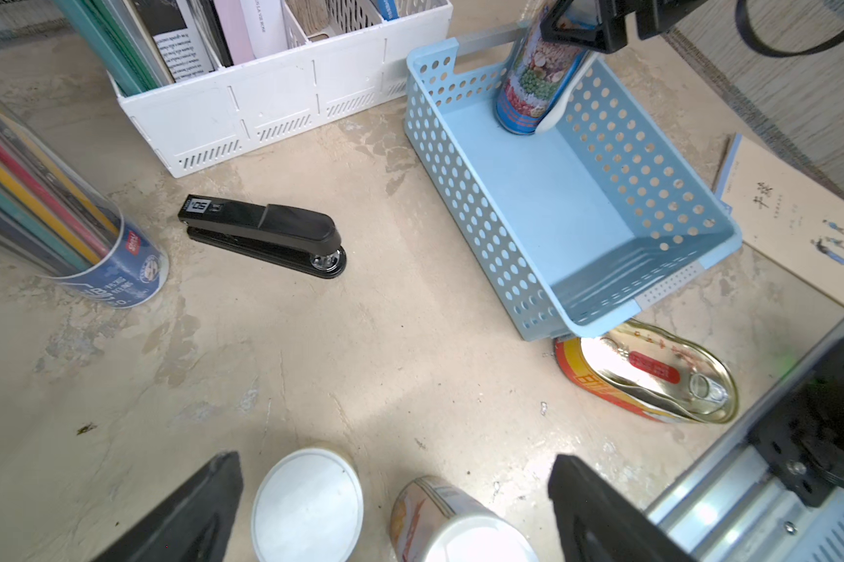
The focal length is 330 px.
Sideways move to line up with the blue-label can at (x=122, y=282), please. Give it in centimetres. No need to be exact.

left 22 centimetres

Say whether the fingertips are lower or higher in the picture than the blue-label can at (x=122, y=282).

lower

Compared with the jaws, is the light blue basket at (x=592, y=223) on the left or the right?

right

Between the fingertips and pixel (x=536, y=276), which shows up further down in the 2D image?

the fingertips

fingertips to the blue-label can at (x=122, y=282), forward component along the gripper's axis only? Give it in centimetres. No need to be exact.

~17 centimetres

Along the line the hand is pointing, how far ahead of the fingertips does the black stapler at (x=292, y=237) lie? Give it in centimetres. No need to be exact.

~20 centimetres

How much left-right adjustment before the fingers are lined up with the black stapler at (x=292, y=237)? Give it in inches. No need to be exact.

left 4 inches

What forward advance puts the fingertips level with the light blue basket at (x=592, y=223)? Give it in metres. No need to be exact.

~0.31 metres

